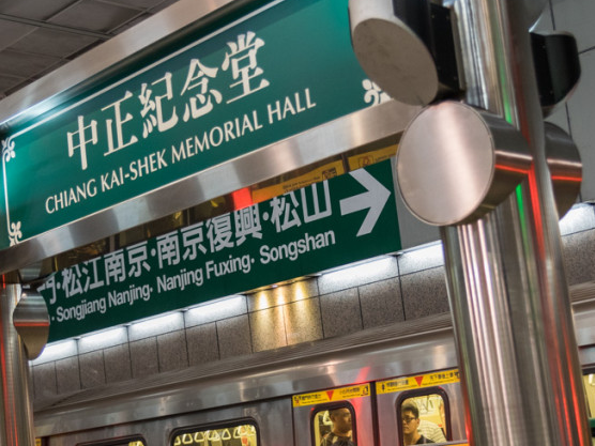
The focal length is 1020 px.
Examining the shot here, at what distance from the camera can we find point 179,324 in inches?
539

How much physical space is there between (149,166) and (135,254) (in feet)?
31.4

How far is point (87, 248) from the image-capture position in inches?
120

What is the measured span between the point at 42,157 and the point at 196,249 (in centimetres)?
828

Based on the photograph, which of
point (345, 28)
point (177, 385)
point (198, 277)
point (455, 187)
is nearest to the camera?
point (455, 187)

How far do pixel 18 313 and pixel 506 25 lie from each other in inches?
84.9

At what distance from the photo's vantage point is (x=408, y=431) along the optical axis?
7.25 metres

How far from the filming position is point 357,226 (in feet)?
32.2

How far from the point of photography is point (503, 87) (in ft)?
5.51

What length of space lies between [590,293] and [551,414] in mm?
5409

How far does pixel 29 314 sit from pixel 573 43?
2.15 m

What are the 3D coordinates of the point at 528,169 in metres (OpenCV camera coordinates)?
(0.37, -0.09, 1.62)

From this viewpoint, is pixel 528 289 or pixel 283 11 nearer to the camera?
pixel 528 289

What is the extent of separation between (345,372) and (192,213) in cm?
528

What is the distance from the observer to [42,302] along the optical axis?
3394 millimetres

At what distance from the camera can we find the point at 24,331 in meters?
3.35

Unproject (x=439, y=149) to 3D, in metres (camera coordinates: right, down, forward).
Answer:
(0.23, -0.12, 1.62)

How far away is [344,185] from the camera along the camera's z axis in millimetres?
9967

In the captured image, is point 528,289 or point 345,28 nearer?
point 528,289

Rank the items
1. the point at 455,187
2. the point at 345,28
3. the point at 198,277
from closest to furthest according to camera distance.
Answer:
the point at 455,187
the point at 345,28
the point at 198,277

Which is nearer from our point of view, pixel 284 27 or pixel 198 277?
pixel 284 27

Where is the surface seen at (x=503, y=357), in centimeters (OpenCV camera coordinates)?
(33, 21, 160)

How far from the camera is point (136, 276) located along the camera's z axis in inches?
479
